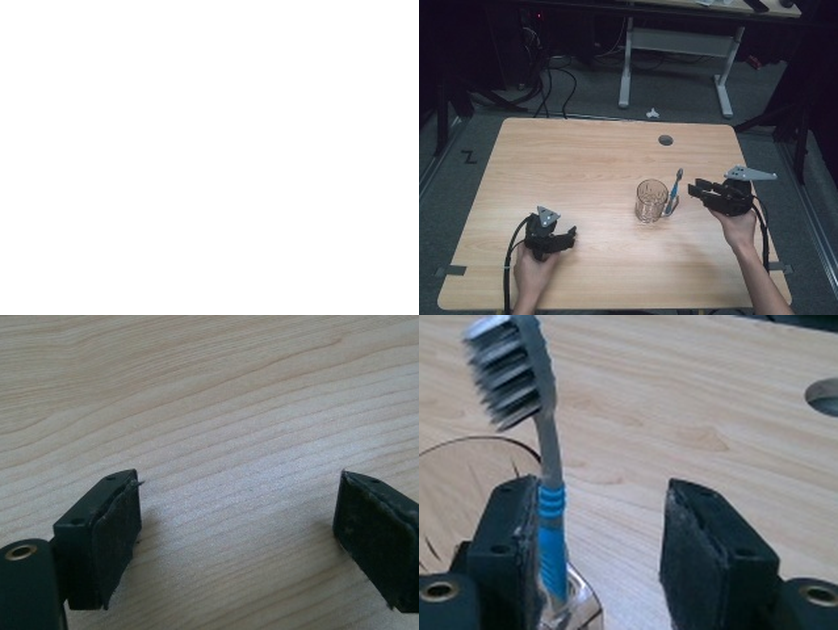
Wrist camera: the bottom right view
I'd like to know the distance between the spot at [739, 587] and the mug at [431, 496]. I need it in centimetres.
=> My estimate is 17 centimetres.
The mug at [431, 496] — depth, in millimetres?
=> It's roughly 210 millimetres from the lens.
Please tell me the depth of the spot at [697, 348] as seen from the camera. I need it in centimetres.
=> It's roughly 44 centimetres from the lens.
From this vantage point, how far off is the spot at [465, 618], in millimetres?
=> I'd say 61 millimetres.
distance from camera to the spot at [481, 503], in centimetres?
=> Its depth is about 23 centimetres.
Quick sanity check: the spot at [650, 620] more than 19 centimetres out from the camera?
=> yes
